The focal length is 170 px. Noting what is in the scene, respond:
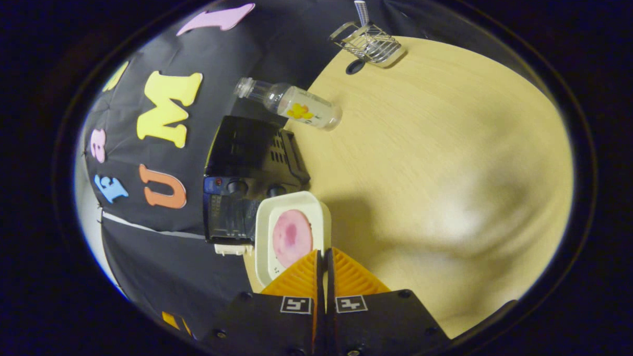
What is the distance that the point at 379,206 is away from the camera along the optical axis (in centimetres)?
18.7

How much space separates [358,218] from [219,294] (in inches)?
47.13

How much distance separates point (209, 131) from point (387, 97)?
1.927ft

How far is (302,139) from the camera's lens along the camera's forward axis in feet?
1.21

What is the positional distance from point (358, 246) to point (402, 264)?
6.9 centimetres

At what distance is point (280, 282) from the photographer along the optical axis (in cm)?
8.5

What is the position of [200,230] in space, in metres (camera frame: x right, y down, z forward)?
(-0.657, 0.323, 0.727)

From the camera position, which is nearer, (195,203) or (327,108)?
(327,108)

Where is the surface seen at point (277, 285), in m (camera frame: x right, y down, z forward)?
(-0.025, 0.075, 0.080)

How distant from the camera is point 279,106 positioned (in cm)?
21.8

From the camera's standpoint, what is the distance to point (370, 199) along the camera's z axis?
0.661ft

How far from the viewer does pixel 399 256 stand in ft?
0.49

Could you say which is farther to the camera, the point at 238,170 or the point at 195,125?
the point at 195,125

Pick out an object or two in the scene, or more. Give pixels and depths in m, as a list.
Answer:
- bottle (294, 106): 0.221 m
- oven (247, 166): 0.244 m
- plate (266, 239): 0.230 m

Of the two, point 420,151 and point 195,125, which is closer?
point 420,151

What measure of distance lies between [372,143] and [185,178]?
2.354 feet

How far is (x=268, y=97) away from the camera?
8.25 inches

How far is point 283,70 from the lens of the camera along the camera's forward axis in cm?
41.2
